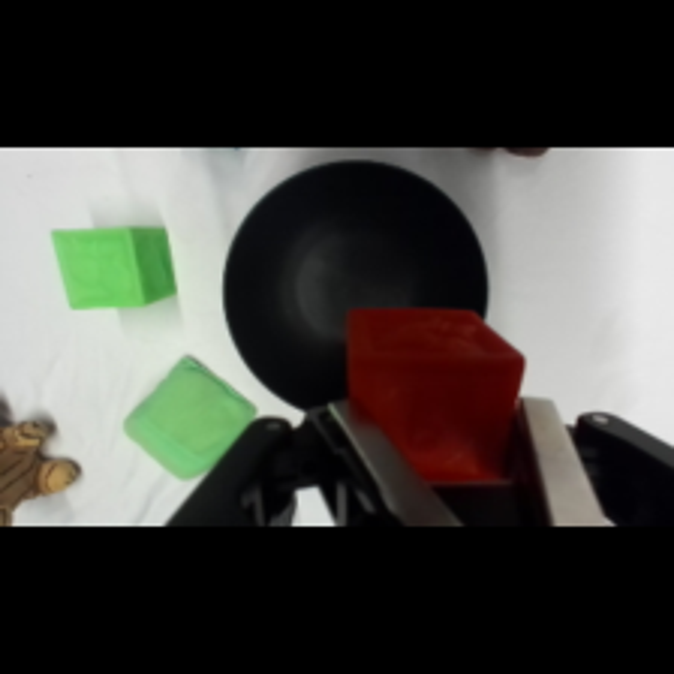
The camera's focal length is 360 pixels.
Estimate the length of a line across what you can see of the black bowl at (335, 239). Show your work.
Real size ≈ 17.0 cm
Opposite edges: (237, 336), (456, 205)
Apparent size = √((456 - 237)² + (336 - 205)²) = 255 px
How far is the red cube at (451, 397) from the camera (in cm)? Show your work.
Real size ≈ 4.9 cm
Opposite edges: (350, 397), (516, 397)
Apparent size = 516 - 350 = 166 px
Distance from the camera = focal length × real size / apparent size = 360 × 4.9 / 166 = 10.6 cm
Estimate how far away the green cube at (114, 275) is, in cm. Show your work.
Real size ≈ 5.2 cm
Opposite edges: (112, 231), (117, 306)
Apparent size = √((117 - 112)² + (306 - 231)²) = 75 px
Distance from the camera = focal length × real size / apparent size = 360 × 5.2 / 75 = 25.0 cm
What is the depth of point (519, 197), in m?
0.277
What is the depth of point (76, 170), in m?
0.290
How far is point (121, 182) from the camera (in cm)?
29.1
